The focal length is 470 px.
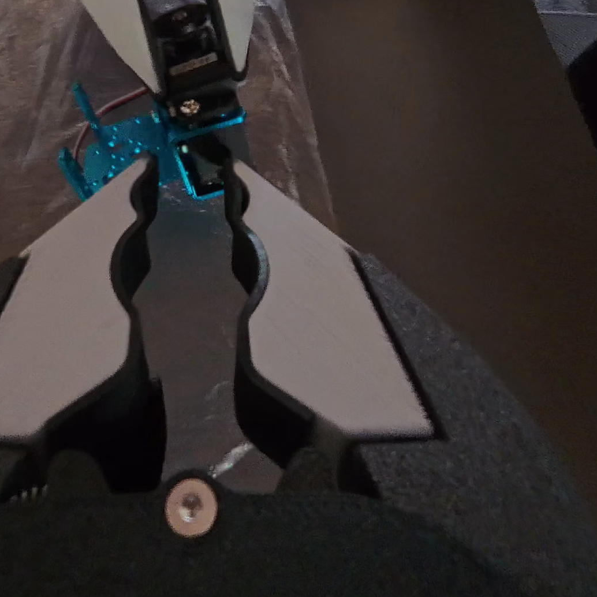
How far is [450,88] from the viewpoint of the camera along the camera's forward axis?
255 millimetres

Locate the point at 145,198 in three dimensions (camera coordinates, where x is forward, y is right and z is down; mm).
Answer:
(109, -39, -26)

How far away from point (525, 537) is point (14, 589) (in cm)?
5.5

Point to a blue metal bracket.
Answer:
(134, 142)

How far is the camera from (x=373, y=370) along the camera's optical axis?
0.079 m

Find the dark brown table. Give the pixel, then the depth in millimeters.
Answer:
[394,72], 250 millimeters

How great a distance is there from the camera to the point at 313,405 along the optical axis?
7.3 cm

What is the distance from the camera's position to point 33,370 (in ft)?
0.221

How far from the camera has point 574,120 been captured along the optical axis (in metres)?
0.266

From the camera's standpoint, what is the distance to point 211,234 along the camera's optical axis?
19.1cm

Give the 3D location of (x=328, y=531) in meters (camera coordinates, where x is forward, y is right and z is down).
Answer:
(0.057, 0.002, 0.024)

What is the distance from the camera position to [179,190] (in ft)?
0.631

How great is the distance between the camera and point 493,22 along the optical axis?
0.283m

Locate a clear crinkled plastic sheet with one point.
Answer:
[15, 84]
